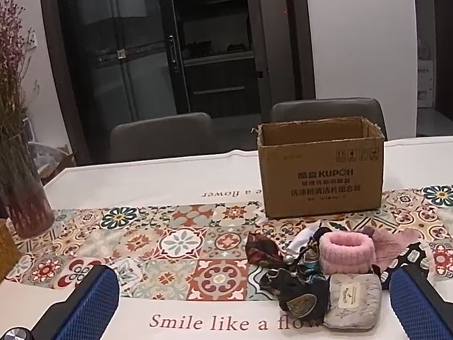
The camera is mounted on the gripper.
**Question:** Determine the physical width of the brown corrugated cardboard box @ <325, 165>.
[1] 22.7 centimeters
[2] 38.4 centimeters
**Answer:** [1] 22.7 centimeters

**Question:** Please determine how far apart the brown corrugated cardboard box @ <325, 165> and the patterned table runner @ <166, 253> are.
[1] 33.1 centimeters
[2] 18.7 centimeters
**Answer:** [1] 33.1 centimeters

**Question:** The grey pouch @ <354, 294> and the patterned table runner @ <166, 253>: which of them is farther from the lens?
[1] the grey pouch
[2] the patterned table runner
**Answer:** [2] the patterned table runner

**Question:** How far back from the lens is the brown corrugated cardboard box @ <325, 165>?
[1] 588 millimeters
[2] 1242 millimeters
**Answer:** [1] 588 millimeters

